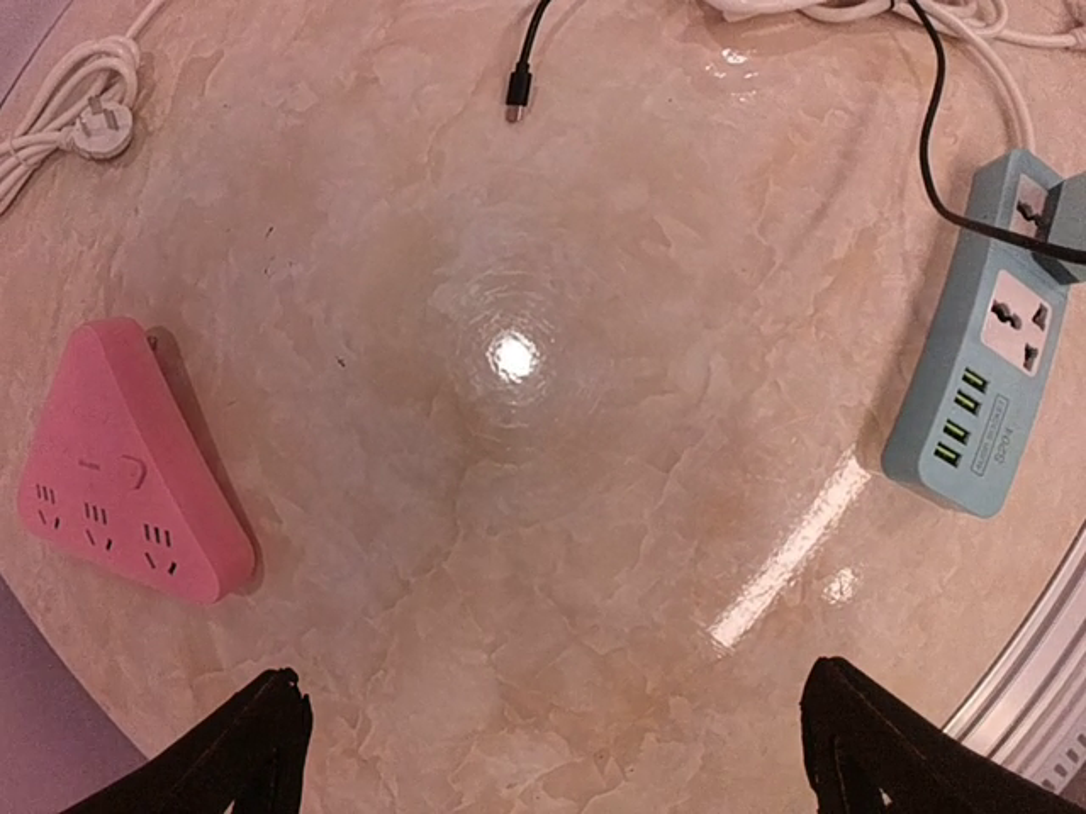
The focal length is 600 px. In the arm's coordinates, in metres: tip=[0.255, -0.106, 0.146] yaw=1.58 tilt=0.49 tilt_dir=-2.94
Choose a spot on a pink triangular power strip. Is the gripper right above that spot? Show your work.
Pink triangular power strip: pixel (119, 490)
Spot straight below the gripper: (585, 542)
Error right in the picture ≈ -0.198 m
Error up in the picture ≈ 0.021 m
Picture right, in the arm's axes = (cos(yaw), sin(yaw)) = (cos(1.58), sin(1.58)) = (-0.009, 1.000)
Picture up, in the arm's axes = (-sin(yaw), cos(yaw)) = (-1.000, -0.009)
Move = error right × picture right + error up × picture up = -0.198 × (-0.009, 1.000) + 0.021 × (-1.000, -0.009) = (-0.019, -0.198) m
Goal = tip + move = (0.255, -0.106) + (-0.019, -0.198) = (0.236, -0.304) m
Length of the move = √((-0.019)² + (-0.198)²) = 0.199 m
Lined up (within 0.02 m)? 0.199 ≥ 0.02, so no
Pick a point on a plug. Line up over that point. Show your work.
Plug: pixel (104, 126)
Spot straight below the gripper: (585, 542)
Error right in the picture ≈ -0.243 m
Error up in the picture ≈ 0.207 m
Picture right, in the arm's axes = (cos(yaw), sin(yaw)) = (cos(1.58), sin(1.58)) = (-0.009, 1.000)
Picture up, in the arm's axes = (-sin(yaw), cos(yaw)) = (-1.000, -0.009)
Move = error right × picture right + error up × picture up = -0.243 × (-0.009, 1.000) + 0.207 × (-1.000, -0.009) = (-0.205, -0.245) m
Goal = tip + move = (0.255, -0.106) + (-0.205, -0.245) = (0.050, -0.351) m
Length of the move = √((-0.205)² + (-0.245)²) = 0.319 m
Lined up already (within 0.02 m)? 0.319 ≥ 0.02, so no
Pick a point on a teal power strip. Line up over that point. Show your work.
Teal power strip: pixel (968, 416)
Spot straight below the gripper: (585, 542)
Error right in the picture ≈ 0.150 m
Error up in the picture ≈ 0.046 m
Picture right, in the arm's axes = (cos(yaw), sin(yaw)) = (cos(1.58), sin(1.58)) = (-0.009, 1.000)
Picture up, in the arm's axes = (-sin(yaw), cos(yaw)) = (-1.000, -0.009)
Move = error right × picture right + error up × picture up = 0.150 × (-0.009, 1.000) + 0.046 × (-1.000, -0.009) = (-0.047, 0.150) m
Goal = tip + move = (0.255, -0.106) + (-0.047, 0.150) = (0.208, 0.044) m
Length of the move = √((-0.047)² + 0.150²) = 0.157 m
Lined up already (within 0.02 m)? 0.157 ≥ 0.02, so no
